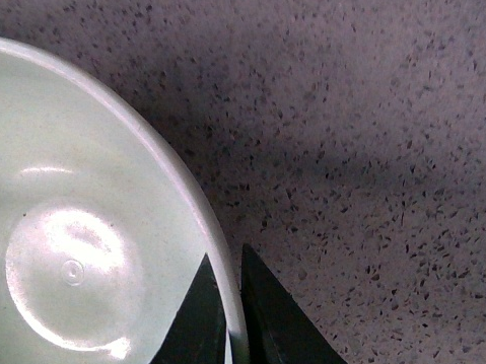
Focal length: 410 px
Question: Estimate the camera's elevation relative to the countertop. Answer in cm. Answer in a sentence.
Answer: The camera is 15.8 centimeters above the countertop.

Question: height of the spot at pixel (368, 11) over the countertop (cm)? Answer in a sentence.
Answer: Relative to the countertop, the height of the spot at pixel (368, 11) is 0.0 centimeters.

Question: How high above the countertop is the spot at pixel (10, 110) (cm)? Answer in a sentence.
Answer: Relative to the countertop, the height of the spot at pixel (10, 110) is 5.0 centimeters.

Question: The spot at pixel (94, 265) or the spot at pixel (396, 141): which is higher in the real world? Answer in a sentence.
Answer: Of the spot at pixel (94, 265) and the spot at pixel (396, 141), the spot at pixel (94, 265) is higher.

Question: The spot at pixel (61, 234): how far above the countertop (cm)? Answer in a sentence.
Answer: The spot at pixel (61, 234) is 2.1 centimeters above the countertop.

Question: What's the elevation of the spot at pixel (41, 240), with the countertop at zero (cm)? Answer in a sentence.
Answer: Relative to the countertop, the height of the spot at pixel (41, 240) is 2.1 centimeters.

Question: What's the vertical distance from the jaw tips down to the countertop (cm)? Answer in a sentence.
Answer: The tool tip's height over the countertop is 5.6 centimeters.

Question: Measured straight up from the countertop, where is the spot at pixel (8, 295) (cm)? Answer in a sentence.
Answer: Measured up from the countertop, the spot at pixel (8, 295) is at 1.7 centimeters.

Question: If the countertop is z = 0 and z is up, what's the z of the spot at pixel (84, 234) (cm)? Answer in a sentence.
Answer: Measured up from the countertop, the spot at pixel (84, 234) is at 2.2 centimeters.

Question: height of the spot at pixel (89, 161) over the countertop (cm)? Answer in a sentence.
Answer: Relative to the countertop, the height of the spot at pixel (89, 161) is 3.6 centimeters.

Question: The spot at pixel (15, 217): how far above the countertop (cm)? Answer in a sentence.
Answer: Relative to the countertop, the height of the spot at pixel (15, 217) is 2.2 centimeters.

